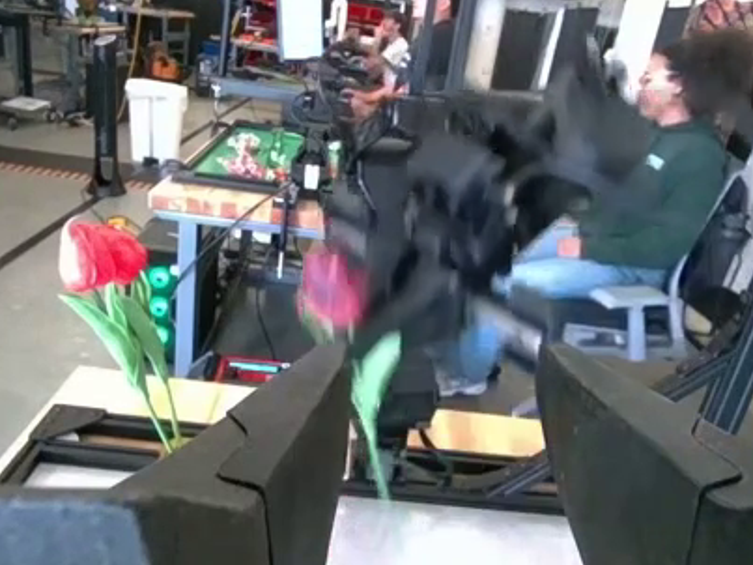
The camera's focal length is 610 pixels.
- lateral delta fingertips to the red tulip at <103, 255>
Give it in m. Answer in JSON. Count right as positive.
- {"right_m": -0.211}
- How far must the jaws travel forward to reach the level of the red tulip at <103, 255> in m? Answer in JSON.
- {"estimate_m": 0.292}
